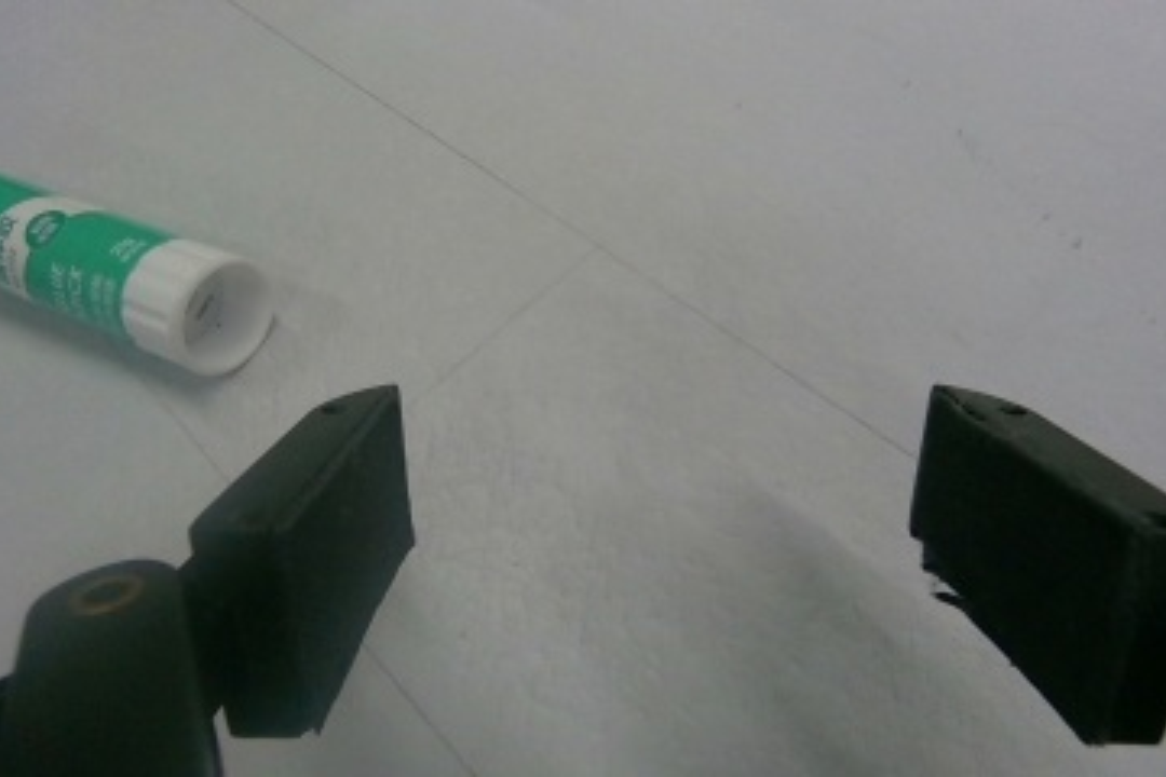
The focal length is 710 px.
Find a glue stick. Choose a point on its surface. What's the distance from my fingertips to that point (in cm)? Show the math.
Where the fingertips would meet: pixel (653, 429), depth ≈ 11.2 cm
Glue stick: pixel (137, 283), depth ≈ 13.5 cm
Ahead = object depth - fingertip depth = 13.5 - 11.2 = 2.3 cm
Right of the fingertips ≈ -9.8 cm
Down from the fingertips ≈ -2.7 cm
Total distance = √(ahead² + right² + down²) = √(2.3² + (-9.8)² + (-2.7)²) = 10.4 cm
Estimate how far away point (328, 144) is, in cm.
19.0
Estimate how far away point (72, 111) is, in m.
0.203
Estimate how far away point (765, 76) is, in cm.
19.7
